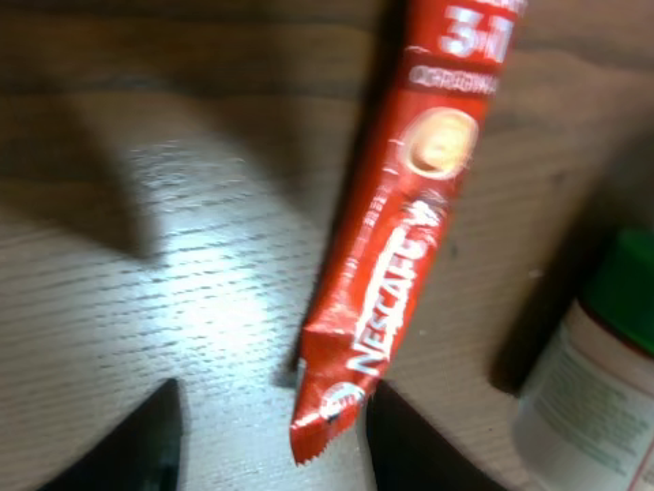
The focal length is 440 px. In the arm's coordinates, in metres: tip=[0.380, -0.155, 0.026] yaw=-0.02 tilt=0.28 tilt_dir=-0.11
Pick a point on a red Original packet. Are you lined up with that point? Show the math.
Red Original packet: pixel (423, 141)
Spot straight below the gripper: (232, 308)
Error right in the image ≈ 0.043 m
Error up in the image ≈ 0.049 m
Image right, in the arm's axes = (cos(yaw), sin(yaw)) = (cos(-0.02), sin(-0.02)) = (1.000, -0.020)
Image up, in the arm's axes = (-sin(yaw), cos(yaw)) = (0.020, 1.000)
Move = error right × image right + error up × image up = 0.043 × (1.000, -0.020) + 0.049 × (0.020, 1.000) = (0.044, 0.048) m
Goal = tip + move = (0.380, -0.155) + (0.044, 0.048) = (0.424, -0.107) m
Length of the move = √(0.044² + 0.048²) = 0.065 m
Lined up (within 0.02 m)? 0.065 ≥ 0.02, so no
